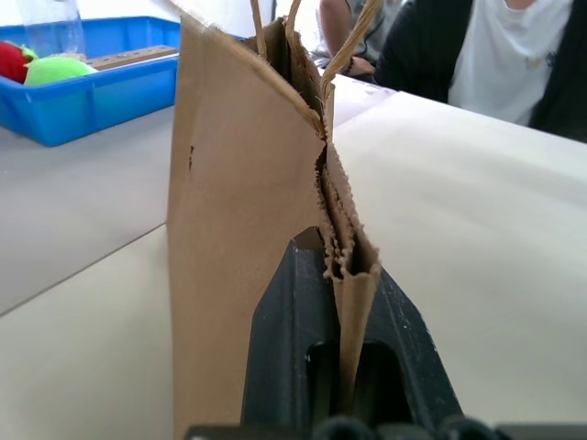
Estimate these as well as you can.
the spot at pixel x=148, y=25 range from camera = 64 centimeters
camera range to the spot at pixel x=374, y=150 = 43 centimeters
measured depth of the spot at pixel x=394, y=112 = 56 centimeters
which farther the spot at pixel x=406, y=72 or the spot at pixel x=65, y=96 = the spot at pixel x=406, y=72
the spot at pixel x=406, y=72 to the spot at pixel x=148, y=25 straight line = 59 centimeters
